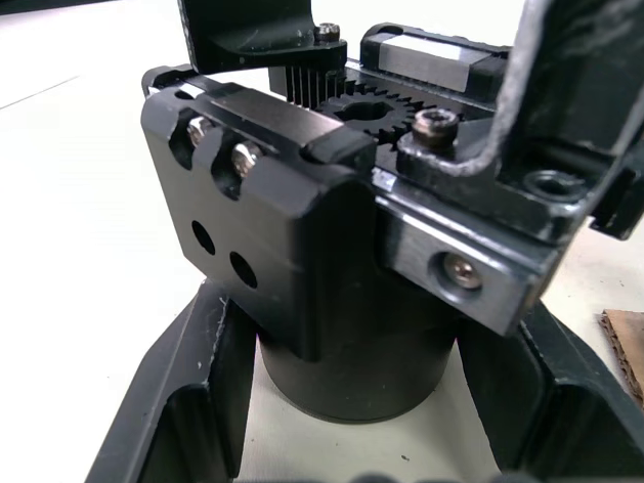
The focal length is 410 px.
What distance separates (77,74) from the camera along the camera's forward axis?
25.0 cm

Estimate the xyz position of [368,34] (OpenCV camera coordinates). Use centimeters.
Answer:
(0.8, -3.8, 7.4)

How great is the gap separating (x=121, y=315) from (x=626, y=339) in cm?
12.8

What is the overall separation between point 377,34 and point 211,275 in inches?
2.07

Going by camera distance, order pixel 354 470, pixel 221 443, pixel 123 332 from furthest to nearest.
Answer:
pixel 123 332, pixel 354 470, pixel 221 443

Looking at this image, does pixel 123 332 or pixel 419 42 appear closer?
pixel 419 42

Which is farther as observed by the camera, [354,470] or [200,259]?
[354,470]

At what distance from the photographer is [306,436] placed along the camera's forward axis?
0.087m

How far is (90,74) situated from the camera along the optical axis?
0.248m

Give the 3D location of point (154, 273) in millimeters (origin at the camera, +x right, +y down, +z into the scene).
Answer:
(-50, 9, 119)

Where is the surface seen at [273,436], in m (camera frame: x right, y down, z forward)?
(-0.010, 0.042, 0.087)

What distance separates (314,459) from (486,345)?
1.68 inches

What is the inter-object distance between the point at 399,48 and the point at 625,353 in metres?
0.087

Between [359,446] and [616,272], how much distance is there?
0.295ft

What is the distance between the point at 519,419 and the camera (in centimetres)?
6.2

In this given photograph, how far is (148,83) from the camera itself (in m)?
0.061

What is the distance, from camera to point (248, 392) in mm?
74

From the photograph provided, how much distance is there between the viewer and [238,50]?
65 mm

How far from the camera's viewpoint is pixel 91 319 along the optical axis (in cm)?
10.8

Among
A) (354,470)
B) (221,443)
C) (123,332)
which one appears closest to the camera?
(221,443)

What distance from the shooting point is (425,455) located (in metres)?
0.083

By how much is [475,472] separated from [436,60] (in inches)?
3.09
